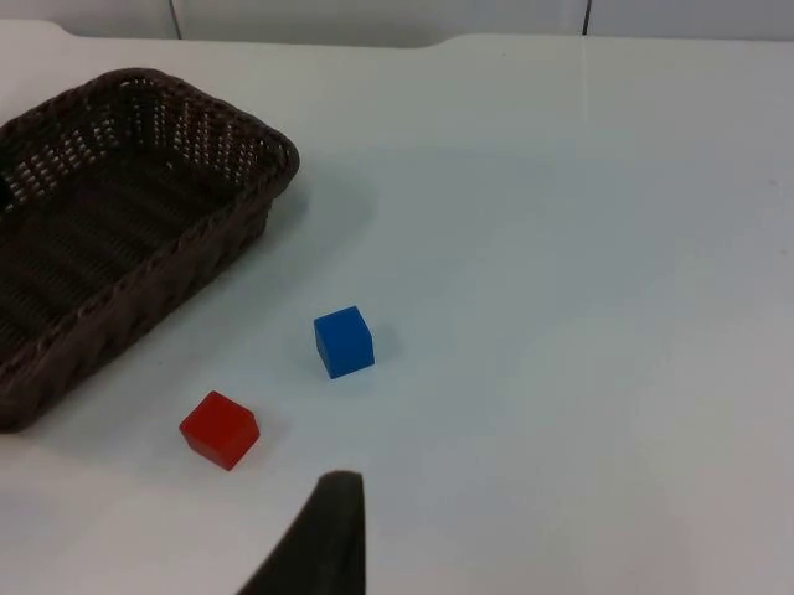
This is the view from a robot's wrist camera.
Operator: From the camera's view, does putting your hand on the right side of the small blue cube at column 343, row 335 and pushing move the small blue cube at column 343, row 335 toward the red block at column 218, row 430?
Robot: yes
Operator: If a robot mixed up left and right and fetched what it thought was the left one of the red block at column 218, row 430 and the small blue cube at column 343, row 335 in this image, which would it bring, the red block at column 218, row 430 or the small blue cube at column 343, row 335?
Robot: the small blue cube
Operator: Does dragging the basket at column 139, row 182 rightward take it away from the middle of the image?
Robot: no
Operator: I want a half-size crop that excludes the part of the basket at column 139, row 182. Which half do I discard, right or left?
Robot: left
